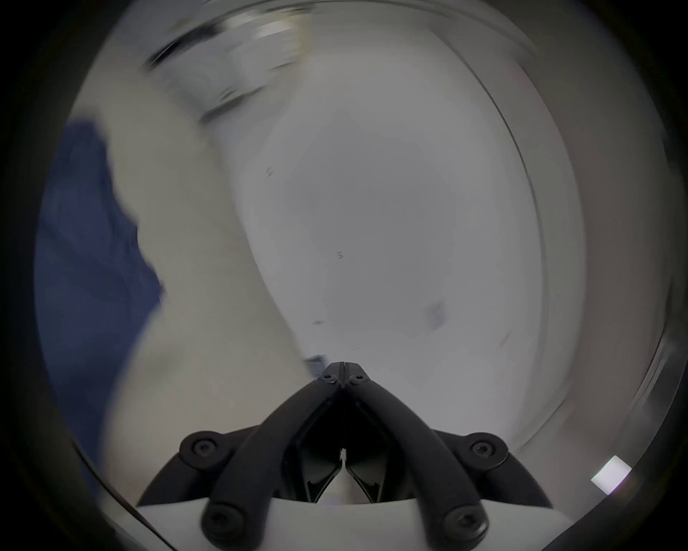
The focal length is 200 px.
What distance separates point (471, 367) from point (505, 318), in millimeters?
562 mm

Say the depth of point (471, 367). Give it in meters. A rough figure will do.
Roughly 1.52 m.

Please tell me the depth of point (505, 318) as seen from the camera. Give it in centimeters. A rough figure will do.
The camera is 149 cm from point (505, 318).

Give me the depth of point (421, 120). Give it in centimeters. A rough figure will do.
115 cm from the camera.

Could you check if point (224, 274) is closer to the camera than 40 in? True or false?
True.

